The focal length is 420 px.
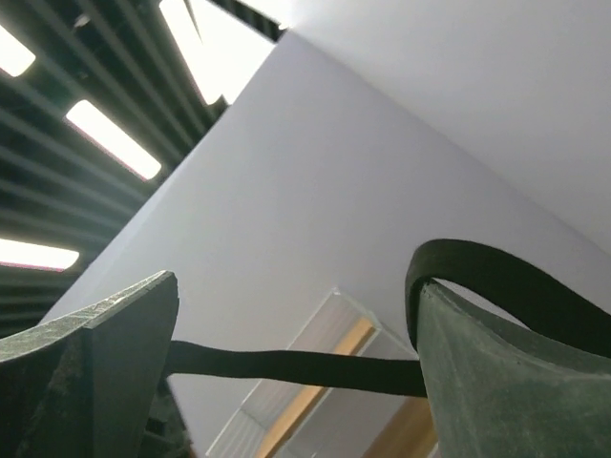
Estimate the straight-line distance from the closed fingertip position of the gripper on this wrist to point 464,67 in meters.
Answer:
0.542

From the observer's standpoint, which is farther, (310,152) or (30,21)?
(30,21)

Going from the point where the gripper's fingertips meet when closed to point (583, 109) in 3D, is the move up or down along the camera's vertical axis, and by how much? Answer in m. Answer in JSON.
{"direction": "up", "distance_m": 0.161}

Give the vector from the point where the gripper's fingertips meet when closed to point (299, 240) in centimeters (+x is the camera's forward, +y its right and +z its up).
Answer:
(66.1, -0.7, -0.5)

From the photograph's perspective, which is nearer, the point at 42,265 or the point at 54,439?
the point at 54,439

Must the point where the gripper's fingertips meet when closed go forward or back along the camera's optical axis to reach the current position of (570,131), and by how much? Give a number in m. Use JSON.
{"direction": "forward", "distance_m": 0.386}

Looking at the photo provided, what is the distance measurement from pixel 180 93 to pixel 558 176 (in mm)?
2790

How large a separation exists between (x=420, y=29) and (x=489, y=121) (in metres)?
0.187

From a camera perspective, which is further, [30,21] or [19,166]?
[19,166]

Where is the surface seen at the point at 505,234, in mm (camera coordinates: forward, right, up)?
(773, 376, -10)

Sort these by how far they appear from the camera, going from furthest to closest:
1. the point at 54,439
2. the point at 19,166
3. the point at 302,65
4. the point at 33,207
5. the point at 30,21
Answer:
the point at 33,207 > the point at 19,166 > the point at 30,21 > the point at 302,65 > the point at 54,439

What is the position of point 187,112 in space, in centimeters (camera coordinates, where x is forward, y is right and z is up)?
(315.2, -89.9, 89.1)

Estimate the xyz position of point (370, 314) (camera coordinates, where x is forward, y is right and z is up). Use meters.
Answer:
(0.720, 0.114, -0.148)

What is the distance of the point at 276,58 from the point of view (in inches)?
33.47

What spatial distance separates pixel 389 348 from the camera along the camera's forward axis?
752 millimetres

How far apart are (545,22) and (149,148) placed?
117.44 inches

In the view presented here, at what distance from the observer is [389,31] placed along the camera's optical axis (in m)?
0.628

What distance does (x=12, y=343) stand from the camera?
0.269 ft

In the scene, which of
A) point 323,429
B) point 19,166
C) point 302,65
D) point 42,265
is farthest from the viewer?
point 42,265

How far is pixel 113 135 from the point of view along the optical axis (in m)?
2.637

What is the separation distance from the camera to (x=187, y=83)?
295.2 cm

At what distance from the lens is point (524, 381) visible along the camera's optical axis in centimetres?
6.9

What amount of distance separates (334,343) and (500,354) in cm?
72.7

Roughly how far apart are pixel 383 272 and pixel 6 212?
245.5 cm

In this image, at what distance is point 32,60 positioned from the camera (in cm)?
186.3

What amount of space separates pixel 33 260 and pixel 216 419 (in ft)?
8.405

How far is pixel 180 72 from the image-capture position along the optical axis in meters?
2.810
